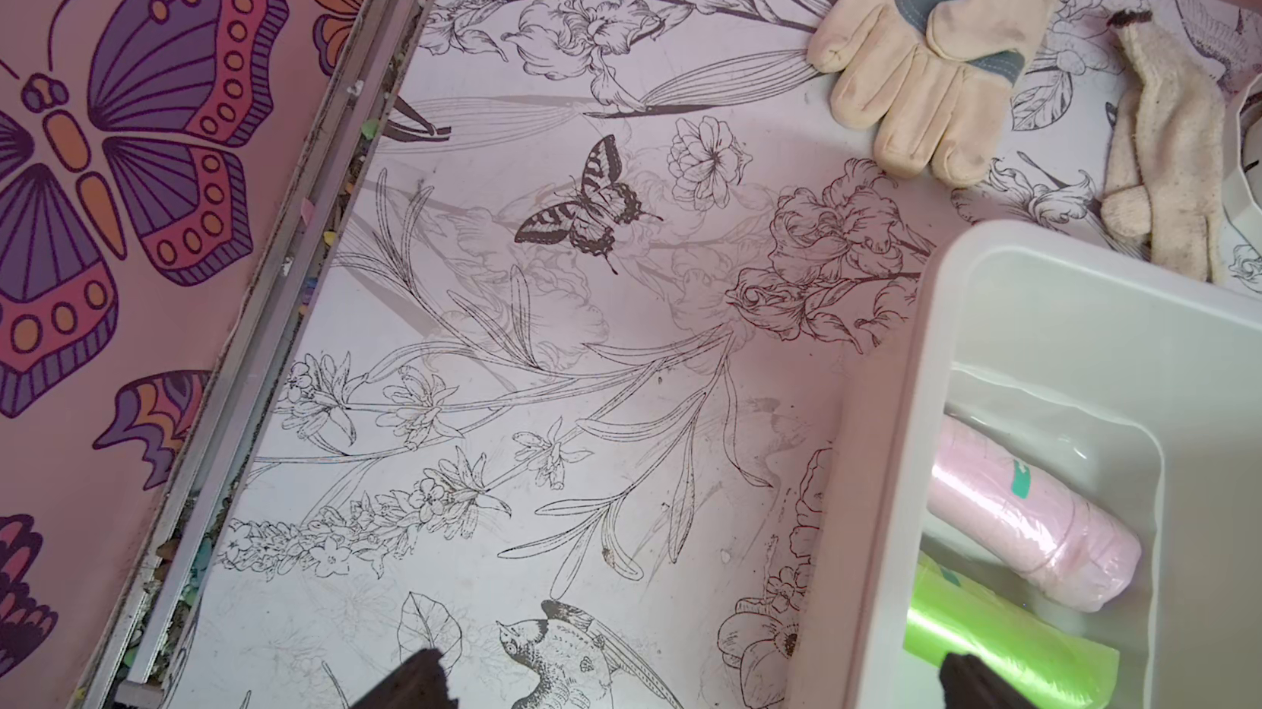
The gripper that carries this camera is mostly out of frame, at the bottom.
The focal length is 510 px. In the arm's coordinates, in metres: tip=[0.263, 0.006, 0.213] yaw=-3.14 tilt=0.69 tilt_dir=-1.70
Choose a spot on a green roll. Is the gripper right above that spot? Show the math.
Green roll: pixel (1059, 667)
Spot straight below the gripper: (660, 569)
Gap right in the image ~ 0.196 m
Gap up in the image ~ -0.040 m
Image right, in the arm's axes = (cos(yaw), sin(yaw)) = (cos(-3.14), sin(-3.14)) = (-1.000, -0.002)
Image up, in the arm's axes = (-sin(yaw), cos(yaw)) = (0.002, -1.000)
Move = gap right * image right + gap up * image up = 0.196 * (-1.000, -0.002) + (-0.040) * (0.002, -1.000) = (-0.196, 0.040) m
New position = tip + move = (0.263, 0.006) + (-0.196, 0.040) = (0.067, 0.046) m
Distance to move = sqrt((-0.196)**2 + 0.040**2) = 0.200 m
Lined up (within 0.02 m)? 0.200 >= 0.02, so no
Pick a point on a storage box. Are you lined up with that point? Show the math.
Storage box: pixel (1251, 430)
Spot straight below the gripper: (660, 569)
Gap right in the image ~ 0.270 m
Gap up in the image ~ 0.065 m
Image right, in the arm's axes = (cos(yaw), sin(yaw)) = (cos(-3.14), sin(-3.14)) = (-1.000, -0.002)
Image up, in the arm's axes = (-sin(yaw), cos(yaw)) = (0.002, -1.000)
Move = gap right * image right + gap up * image up = 0.270 * (-1.000, -0.002) + 0.065 * (0.002, -1.000) = (-0.270, -0.066) m
New position = tip + move = (0.263, 0.006) + (-0.270, -0.066) = (-0.007, -0.060) m
Distance to move = sqrt((-0.270)**2 + (-0.066)**2) = 0.278 m
Lined up (within 0.02 m)? 0.278 >= 0.02, so no
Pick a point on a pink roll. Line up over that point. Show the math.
Pink roll: pixel (1059, 541)
Spot straight below the gripper: (660, 569)
Gap right in the image ~ 0.208 m
Gap up in the image ~ 0.016 m
Image right, in the arm's axes = (cos(yaw), sin(yaw)) = (cos(-3.14), sin(-3.14)) = (-1.000, -0.002)
Image up, in the arm's axes = (-sin(yaw), cos(yaw)) = (0.002, -1.000)
Move = gap right * image right + gap up * image up = 0.208 * (-1.000, -0.002) + 0.016 * (0.002, -1.000) = (-0.208, -0.016) m
New position = tip + move = (0.263, 0.006) + (-0.208, -0.016) = (0.055, -0.010) m
Distance to move = sqrt((-0.208)**2 + (-0.016)**2) = 0.209 m
Lined up before the move (within 0.02 m)? 0.209 >= 0.02, so no
